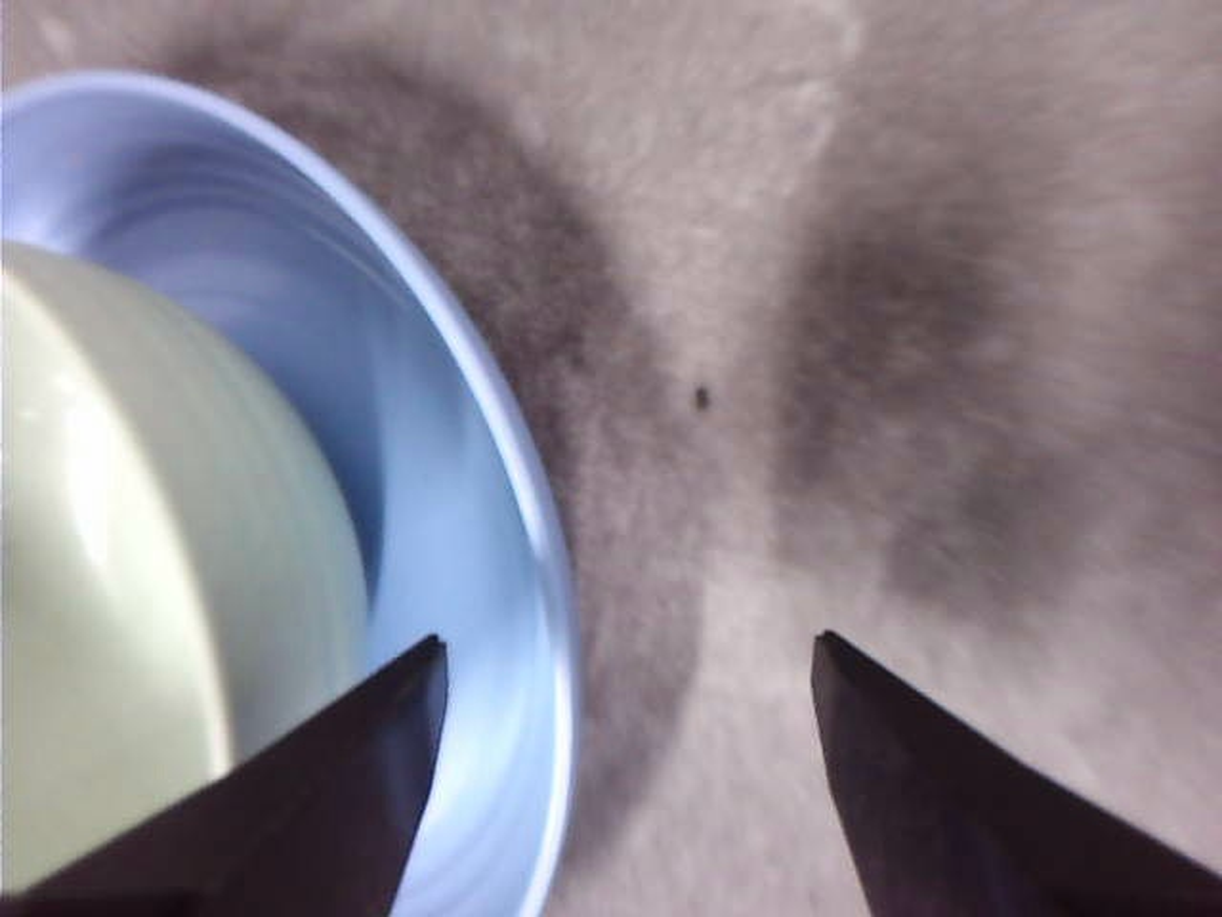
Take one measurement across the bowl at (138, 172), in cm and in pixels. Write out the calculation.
Actual size: about 14.9 cm
Opposite edges: (121, 75), (561, 839)
Size in pixels = sqrt((561 - 121)^2 + (839 - 75)^2) = 882 px
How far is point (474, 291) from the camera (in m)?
0.15
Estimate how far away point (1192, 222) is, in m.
0.11
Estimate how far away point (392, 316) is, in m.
0.16
